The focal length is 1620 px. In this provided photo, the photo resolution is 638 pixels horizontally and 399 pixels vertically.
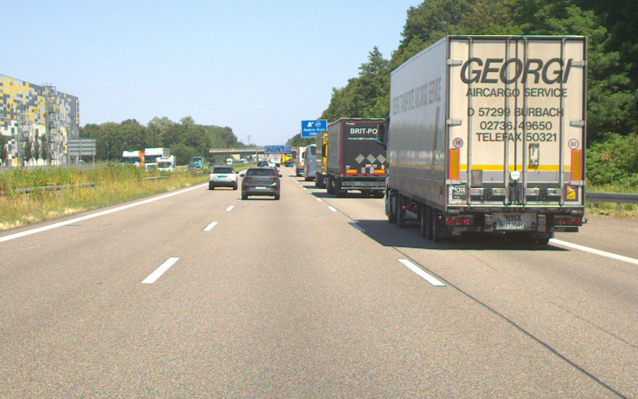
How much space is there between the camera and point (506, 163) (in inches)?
1144

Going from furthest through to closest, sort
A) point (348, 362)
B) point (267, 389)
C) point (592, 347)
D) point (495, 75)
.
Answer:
point (495, 75) → point (592, 347) → point (348, 362) → point (267, 389)

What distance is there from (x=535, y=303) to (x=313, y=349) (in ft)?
17.6

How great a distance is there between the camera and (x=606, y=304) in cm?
1825

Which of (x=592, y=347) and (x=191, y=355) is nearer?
(x=191, y=355)

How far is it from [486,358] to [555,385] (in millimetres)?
1519

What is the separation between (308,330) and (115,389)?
4129mm

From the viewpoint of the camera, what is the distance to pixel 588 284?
20.8 metres

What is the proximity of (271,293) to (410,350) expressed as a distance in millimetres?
5681

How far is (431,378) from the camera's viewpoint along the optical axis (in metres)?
11.5

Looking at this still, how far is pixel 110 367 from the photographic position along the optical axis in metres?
11.9

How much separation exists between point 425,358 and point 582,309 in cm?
504

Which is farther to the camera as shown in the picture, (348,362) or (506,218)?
(506,218)

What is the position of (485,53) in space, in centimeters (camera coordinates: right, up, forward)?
(296, 257, 2892)

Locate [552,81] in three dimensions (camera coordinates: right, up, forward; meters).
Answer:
(4.15, 2.09, 28.96)

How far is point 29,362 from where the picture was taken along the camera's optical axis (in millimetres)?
12338

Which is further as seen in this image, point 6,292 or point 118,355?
point 6,292

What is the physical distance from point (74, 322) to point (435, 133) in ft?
66.3

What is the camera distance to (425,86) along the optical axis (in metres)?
37.9

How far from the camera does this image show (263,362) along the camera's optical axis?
12442 mm

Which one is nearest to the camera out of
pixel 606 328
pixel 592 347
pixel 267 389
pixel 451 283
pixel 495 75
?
pixel 267 389

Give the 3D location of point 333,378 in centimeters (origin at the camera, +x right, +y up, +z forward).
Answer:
(10, -126, 1148)

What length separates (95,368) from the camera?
11.9 metres
